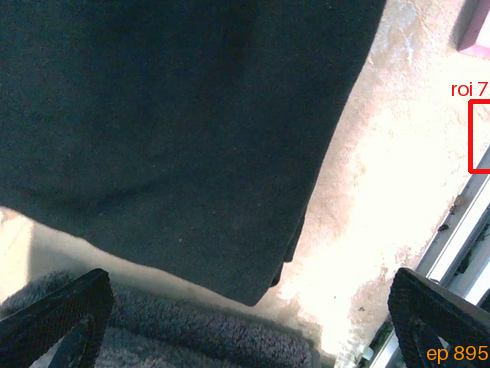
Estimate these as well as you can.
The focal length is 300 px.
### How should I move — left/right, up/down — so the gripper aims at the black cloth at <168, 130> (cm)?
Left 4.4 cm, then up 2.3 cm.

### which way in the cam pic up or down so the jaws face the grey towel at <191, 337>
Down.

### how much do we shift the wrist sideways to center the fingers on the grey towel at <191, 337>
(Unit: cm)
Left 3.3 cm.

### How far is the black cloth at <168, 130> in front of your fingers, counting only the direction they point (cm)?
~8.5 cm.

